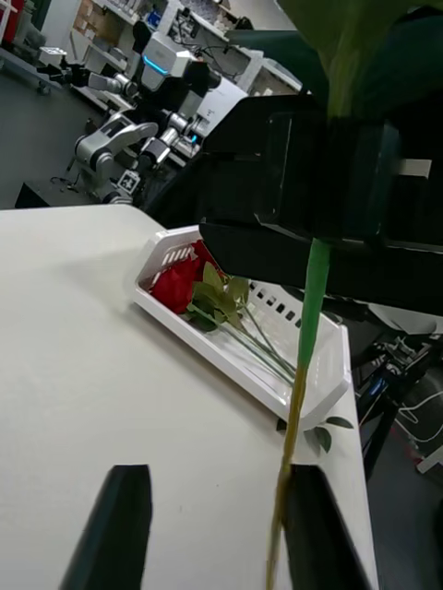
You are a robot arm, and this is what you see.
Using depth, how far is the point at (x=233, y=284) from the point at (x=146, y=407)? About 29.5 cm
If I'm looking through this camera, how far away is the point at (x=330, y=423)? About 59.8 cm
How far apart are the point at (x=65, y=140) and the point at (x=167, y=149) in real space, point to point? About 251.9 cm
